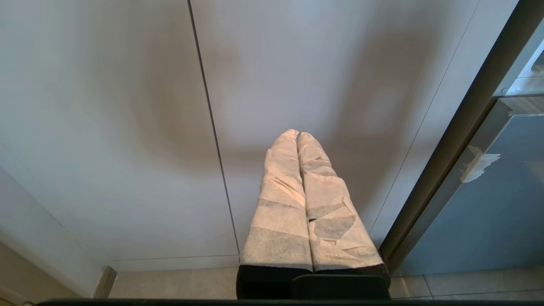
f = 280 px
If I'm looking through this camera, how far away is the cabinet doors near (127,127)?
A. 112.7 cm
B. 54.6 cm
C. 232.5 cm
B
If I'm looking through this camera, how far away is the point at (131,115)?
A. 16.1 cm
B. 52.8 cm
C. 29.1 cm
B
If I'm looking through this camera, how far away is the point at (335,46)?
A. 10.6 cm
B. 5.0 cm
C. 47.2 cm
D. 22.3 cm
C
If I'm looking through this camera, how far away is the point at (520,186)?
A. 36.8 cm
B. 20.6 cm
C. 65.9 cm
C
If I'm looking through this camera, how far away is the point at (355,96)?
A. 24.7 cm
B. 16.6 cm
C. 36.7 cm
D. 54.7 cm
D
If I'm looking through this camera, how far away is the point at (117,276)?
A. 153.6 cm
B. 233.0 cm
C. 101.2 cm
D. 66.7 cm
C
